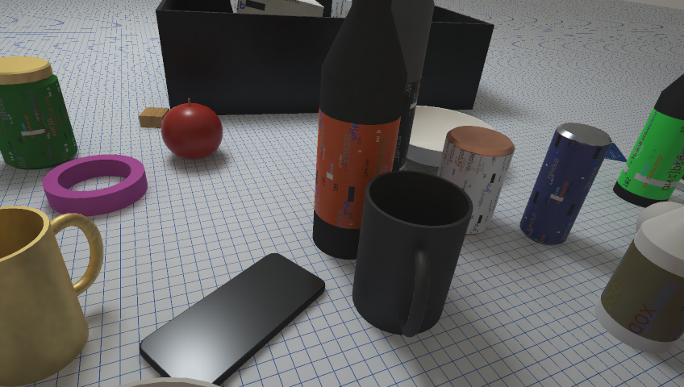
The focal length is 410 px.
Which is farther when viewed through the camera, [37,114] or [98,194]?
[37,114]

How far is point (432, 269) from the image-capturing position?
308 mm

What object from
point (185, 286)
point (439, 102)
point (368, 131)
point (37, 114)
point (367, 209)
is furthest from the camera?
point (439, 102)

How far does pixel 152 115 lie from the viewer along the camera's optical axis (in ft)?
2.130

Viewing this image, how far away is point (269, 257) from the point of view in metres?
0.403

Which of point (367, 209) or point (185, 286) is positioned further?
point (185, 286)

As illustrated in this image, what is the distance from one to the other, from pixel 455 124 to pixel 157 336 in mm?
560

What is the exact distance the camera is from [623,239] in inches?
19.44

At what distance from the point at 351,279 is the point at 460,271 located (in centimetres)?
11.6

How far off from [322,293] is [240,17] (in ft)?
1.603

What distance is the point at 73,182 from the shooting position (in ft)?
1.631

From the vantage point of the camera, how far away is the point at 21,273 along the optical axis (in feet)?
0.810

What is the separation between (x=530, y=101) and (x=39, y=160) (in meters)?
0.946

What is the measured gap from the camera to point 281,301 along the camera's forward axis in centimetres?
35.5

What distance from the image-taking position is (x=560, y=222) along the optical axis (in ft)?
1.474

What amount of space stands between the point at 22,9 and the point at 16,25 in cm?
28.7

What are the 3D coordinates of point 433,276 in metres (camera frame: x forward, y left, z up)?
(0.313, -0.071, -0.064)

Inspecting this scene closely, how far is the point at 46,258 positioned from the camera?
26.1 cm

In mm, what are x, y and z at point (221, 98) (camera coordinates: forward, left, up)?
(712, 212, 166)

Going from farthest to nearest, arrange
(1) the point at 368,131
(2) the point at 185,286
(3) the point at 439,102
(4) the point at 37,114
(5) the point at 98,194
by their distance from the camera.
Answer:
(3) the point at 439,102, (4) the point at 37,114, (5) the point at 98,194, (2) the point at 185,286, (1) the point at 368,131

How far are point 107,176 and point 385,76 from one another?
39.6cm

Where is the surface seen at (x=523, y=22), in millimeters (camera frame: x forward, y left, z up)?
(2160, -966, 914)

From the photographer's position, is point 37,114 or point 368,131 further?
point 37,114
